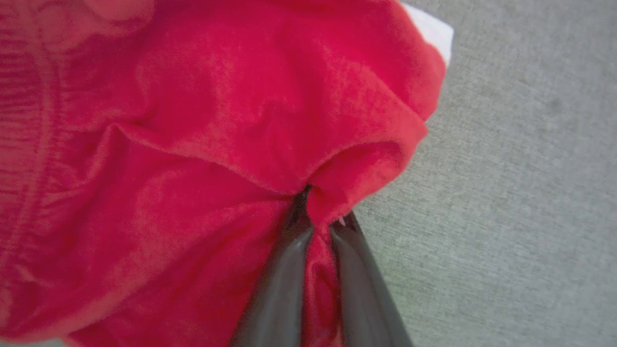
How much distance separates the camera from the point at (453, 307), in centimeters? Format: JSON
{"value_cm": 10.5}
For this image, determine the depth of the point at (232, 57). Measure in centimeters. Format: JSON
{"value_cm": 9.0}
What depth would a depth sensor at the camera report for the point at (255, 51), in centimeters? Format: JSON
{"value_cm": 9.1}
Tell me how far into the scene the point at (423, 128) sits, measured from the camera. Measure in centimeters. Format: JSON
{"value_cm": 8.7}
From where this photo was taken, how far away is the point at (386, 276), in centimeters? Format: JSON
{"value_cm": 10.4}
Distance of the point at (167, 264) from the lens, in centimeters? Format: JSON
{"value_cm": 9.4}
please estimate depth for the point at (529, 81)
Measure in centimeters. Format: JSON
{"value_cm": 10.6}
